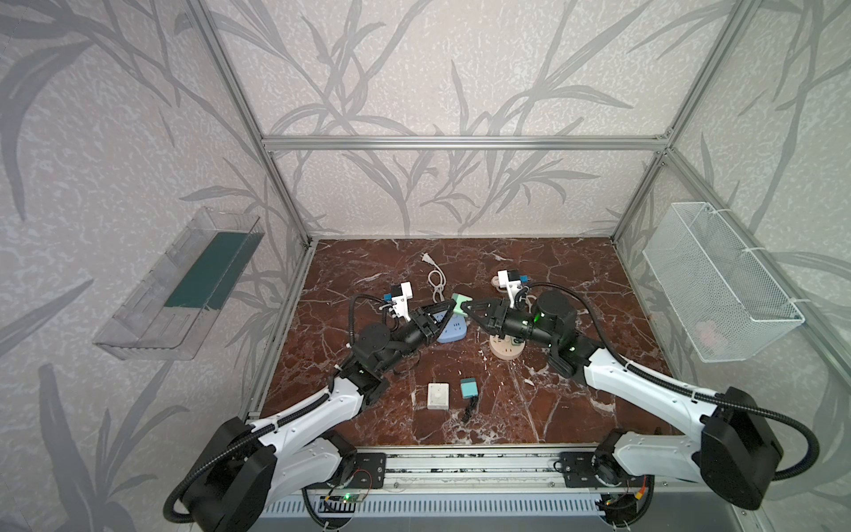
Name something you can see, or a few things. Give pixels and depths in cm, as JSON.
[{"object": "black coiled small cable", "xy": [474, 400], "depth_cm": 84.2}, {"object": "teal charger adapter", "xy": [469, 386], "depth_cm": 86.6}, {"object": "white charger adapter", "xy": [438, 395], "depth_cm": 84.0}, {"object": "electronics board with wires", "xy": [357, 486], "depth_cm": 72.8}, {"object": "right base wiring", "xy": [624, 509], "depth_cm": 71.9}, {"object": "aluminium front rail", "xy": [410, 469], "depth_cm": 76.6}]
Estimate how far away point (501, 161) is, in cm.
104.8
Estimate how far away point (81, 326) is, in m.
0.51
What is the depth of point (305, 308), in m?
1.04
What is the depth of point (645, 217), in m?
1.13
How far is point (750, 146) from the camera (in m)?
0.74
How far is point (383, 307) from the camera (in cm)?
70.6
